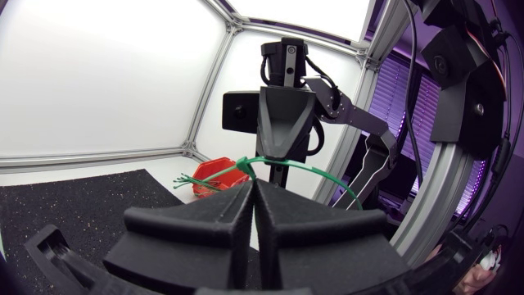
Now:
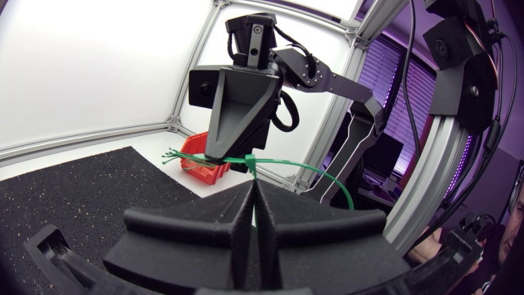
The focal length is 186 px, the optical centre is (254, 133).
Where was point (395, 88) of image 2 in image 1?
[409, 110]
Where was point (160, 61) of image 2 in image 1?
[174, 88]
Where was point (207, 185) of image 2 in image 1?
hidden
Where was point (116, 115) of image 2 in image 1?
[131, 138]
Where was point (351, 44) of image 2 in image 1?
[362, 66]
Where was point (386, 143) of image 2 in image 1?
[403, 165]
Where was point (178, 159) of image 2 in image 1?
[190, 184]
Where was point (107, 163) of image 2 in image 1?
[120, 183]
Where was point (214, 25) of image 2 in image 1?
[227, 52]
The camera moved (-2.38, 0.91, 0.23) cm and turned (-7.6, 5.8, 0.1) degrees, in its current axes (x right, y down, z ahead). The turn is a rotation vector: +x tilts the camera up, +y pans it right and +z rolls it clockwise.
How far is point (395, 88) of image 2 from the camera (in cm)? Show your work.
Same point in image 1: (409, 110)
Lens distortion: too large to triangulate
Depth ≈ 197.1 cm
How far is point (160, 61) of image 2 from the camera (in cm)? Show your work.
Same point in image 1: (174, 88)
Lens distortion: too large to triangulate
Depth ≈ 70.0 cm
